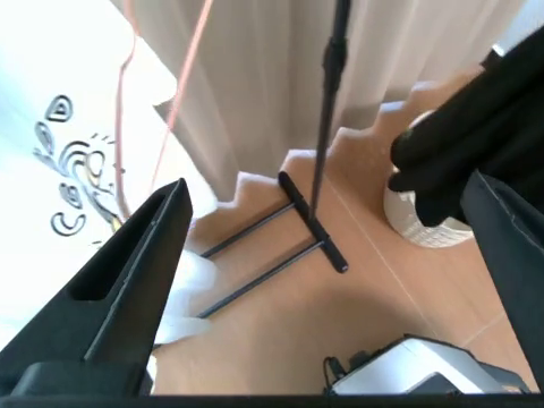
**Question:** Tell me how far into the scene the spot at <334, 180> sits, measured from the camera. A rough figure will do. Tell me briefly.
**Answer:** Approximately 1.30 m.

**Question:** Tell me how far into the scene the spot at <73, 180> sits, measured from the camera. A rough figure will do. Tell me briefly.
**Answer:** Approximately 0.41 m.

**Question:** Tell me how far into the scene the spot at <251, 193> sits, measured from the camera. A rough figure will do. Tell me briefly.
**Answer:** Approximately 1.30 m.

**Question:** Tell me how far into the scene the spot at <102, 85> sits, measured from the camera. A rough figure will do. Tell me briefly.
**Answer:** Approximately 0.47 m.

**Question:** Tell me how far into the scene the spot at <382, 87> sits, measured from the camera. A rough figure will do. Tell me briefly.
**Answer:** Approximately 1.12 m.

